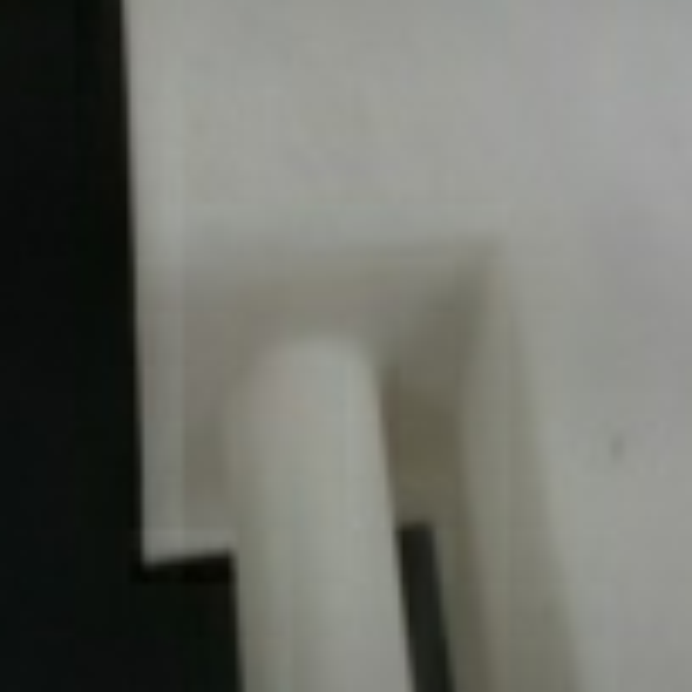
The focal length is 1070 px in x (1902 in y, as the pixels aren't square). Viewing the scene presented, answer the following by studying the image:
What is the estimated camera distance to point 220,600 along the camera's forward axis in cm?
19.8

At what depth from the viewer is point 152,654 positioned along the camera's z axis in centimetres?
19.4

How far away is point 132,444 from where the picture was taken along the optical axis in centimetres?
19.4

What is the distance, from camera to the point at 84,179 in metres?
0.195

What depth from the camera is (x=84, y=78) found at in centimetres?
19.6

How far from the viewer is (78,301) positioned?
194mm
